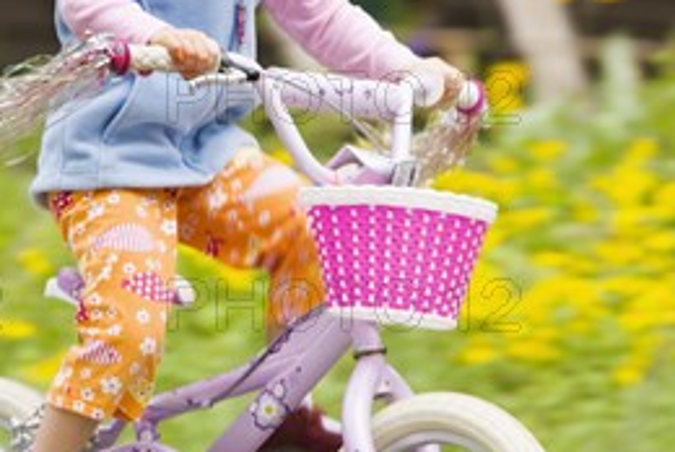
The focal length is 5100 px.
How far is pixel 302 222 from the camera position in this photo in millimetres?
9323

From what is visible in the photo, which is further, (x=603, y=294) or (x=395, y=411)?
(x=603, y=294)

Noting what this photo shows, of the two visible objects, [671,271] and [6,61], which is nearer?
[671,271]

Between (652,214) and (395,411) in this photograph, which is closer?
(395,411)

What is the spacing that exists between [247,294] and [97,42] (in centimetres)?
633

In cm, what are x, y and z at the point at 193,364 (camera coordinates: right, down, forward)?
(-38, 37, 1351)

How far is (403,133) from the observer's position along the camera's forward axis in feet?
28.0

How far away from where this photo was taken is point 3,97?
28.5 ft

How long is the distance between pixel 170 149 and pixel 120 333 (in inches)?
16.4

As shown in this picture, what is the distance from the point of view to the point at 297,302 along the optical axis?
942 centimetres

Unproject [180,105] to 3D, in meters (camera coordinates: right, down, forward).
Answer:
(-0.28, -0.22, 9.16)

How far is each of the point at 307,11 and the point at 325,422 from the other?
79cm

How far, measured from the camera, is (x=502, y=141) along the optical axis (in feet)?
54.5

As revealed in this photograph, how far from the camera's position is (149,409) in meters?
9.49

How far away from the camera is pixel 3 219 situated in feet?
54.0

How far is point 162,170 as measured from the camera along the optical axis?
30.0ft

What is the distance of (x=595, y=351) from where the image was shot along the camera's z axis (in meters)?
13.3

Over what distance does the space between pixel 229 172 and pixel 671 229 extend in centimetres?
523

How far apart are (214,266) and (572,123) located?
250 cm

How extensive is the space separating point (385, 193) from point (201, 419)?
4252 mm

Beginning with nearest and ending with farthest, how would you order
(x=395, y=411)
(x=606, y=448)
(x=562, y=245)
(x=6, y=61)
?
(x=395, y=411) < (x=606, y=448) < (x=562, y=245) < (x=6, y=61)

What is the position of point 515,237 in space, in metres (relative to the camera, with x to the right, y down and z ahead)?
(0.51, 0.03, 14.76)

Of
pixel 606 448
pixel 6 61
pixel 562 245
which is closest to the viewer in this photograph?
pixel 606 448
